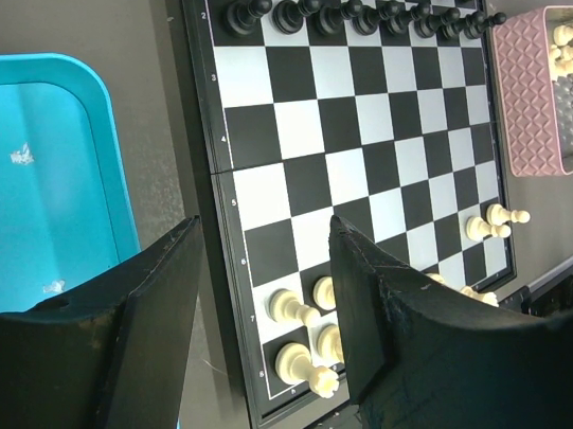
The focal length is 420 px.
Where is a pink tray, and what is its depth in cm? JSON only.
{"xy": [521, 41], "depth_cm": 41.6}
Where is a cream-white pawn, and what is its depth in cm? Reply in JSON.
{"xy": [294, 368], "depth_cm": 24.6}
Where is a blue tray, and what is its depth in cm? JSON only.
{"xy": [24, 209], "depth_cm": 19.9}
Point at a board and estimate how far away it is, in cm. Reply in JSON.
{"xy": [370, 131], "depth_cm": 30.2}
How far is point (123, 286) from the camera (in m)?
0.086
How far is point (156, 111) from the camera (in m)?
0.238
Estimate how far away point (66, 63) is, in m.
0.165
